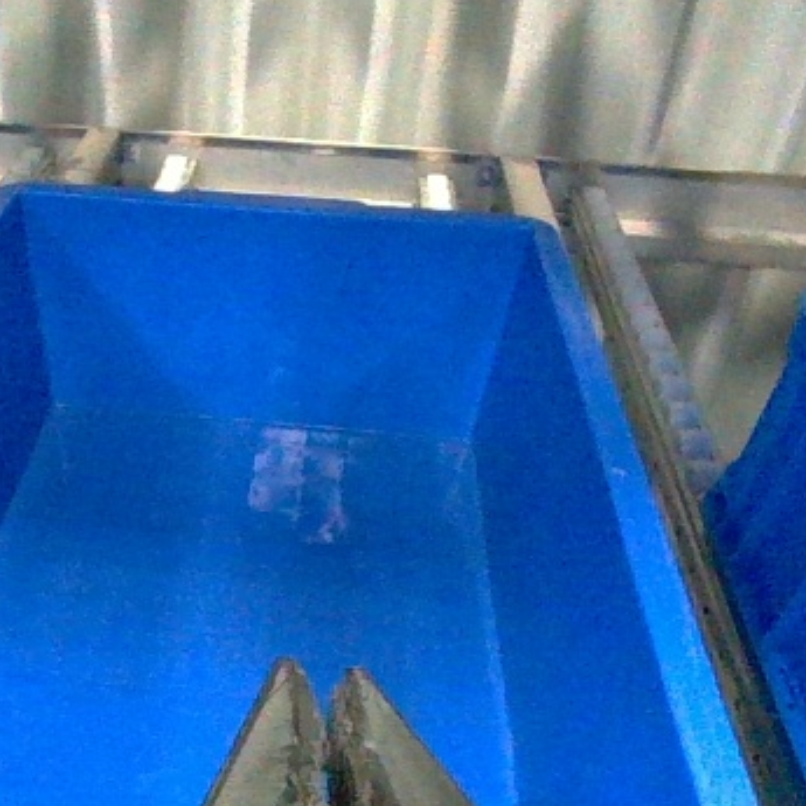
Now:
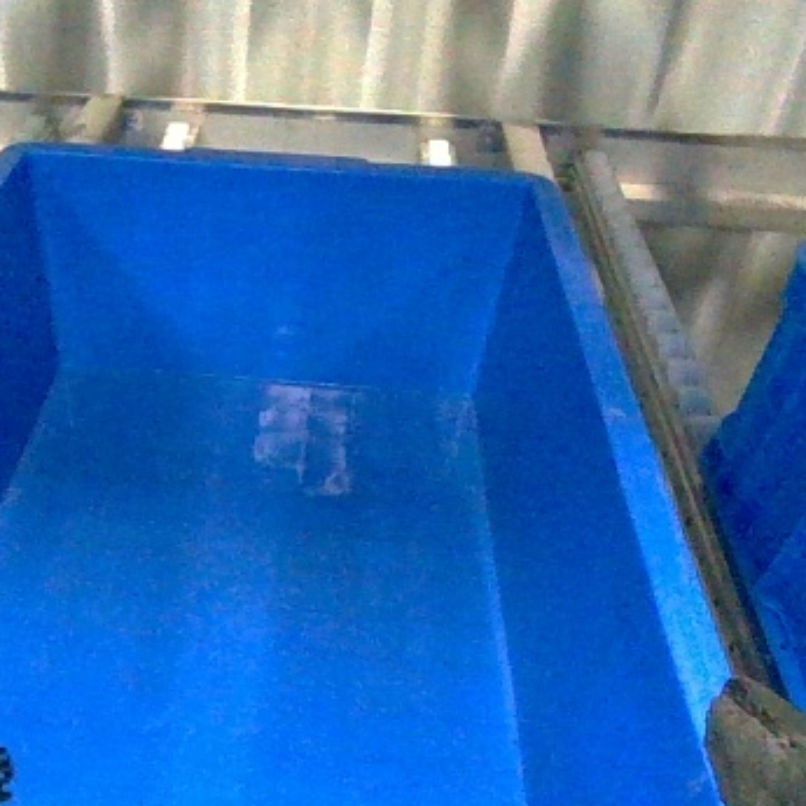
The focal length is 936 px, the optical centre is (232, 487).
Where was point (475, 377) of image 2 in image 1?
[474, 420]
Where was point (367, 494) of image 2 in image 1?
[365, 542]
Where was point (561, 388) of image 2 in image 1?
[562, 441]
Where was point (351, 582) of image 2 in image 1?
[347, 635]
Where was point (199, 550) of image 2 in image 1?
[192, 599]
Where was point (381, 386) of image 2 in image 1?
[379, 428]
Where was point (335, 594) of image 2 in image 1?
[330, 647]
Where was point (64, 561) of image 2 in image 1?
[53, 611]
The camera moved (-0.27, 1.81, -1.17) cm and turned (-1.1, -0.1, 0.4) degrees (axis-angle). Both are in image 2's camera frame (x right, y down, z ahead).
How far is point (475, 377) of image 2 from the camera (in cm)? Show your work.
In image 1: (474, 420)
Lens distortion: small
Corrected for the turn = (474, 420) rotated by (1.1, 0.1, -0.4) degrees = (476, 400)
Disparity in y = 400 - 377 = 23 px
Pixels from centre = 400 - 487 = -87 px
Depth = (focal length · move down - pixels from centre · move ahead) / disparity = (936 · 1.81 - (-87) · (-1.17)) / 23 = (1694.16 - 101.79) / 23 = 1592.37 / 23 = 69.2 cm
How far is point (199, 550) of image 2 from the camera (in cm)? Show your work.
In image 1: (192, 599)
Lens distortion: small
Corrected for the turn = (192, 599) rotated by (1.1, 0.1, -0.4) degrees = (194, 581)
Disparity in y = 581 - 550 = 31 px
Pixels from centre = 581 - 487 = 94 px
Depth = (focal length · move down - pixels from centre · move ahead) / disparity = (936 · 1.81 - 94 · (-1.17)) / 31 = (1694.16 - (-109.98)) / 31 = 1804.14 / 31 = 58.2 cm
